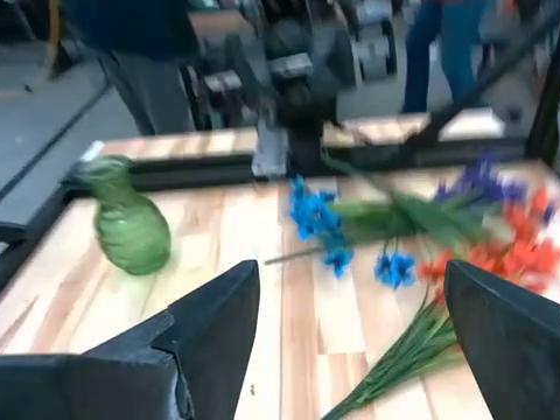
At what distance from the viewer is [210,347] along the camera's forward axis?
0.238ft

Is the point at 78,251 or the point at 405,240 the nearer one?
the point at 405,240

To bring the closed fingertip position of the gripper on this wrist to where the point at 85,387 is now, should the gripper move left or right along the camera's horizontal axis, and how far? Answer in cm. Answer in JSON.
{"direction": "left", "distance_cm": 4.2}

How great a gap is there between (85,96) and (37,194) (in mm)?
1640

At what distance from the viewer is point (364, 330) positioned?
361 mm

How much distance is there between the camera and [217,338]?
76mm

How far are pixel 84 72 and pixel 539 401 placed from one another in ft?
16.059

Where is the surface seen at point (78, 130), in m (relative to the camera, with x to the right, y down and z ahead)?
(-1.540, -0.616, 3.068)

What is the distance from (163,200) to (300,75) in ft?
1.041

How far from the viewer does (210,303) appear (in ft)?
0.259

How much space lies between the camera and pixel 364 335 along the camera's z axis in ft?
1.173

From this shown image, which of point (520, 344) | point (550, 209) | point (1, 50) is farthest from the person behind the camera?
point (1, 50)

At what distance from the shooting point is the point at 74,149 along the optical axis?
2797 millimetres

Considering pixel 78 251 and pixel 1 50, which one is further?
pixel 1 50

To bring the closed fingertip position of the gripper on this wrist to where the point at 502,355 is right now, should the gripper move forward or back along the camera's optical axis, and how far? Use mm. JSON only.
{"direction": "back", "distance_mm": 34}

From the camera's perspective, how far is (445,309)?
338 mm

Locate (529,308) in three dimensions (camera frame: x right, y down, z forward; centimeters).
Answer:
(4.9, 1.9, 6.9)

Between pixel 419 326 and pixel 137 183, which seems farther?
pixel 137 183

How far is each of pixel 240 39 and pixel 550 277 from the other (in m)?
0.400

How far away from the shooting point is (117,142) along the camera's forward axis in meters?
0.748

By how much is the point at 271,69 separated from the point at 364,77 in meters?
0.089

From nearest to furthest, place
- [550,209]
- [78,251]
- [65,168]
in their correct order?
[550,209]
[78,251]
[65,168]

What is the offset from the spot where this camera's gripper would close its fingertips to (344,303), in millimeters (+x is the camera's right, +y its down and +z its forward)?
(47, 78, 282)

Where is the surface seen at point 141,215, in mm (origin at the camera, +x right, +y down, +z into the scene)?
(-152, 6, 435)

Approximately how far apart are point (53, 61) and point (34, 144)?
1782 mm

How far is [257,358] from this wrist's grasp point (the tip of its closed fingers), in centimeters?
27.6

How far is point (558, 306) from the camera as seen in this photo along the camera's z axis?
7.1cm
